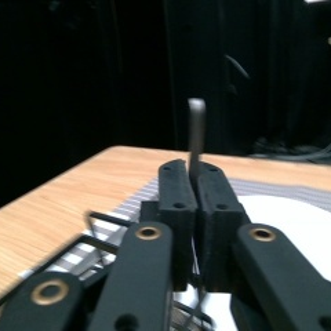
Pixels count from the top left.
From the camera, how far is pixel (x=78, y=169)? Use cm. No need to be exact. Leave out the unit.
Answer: 61
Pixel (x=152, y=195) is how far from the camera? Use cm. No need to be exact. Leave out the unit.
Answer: 46
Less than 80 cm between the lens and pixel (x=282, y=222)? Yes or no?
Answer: yes
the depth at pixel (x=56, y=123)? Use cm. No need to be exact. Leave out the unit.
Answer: 138
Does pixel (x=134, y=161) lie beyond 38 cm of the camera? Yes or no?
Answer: yes
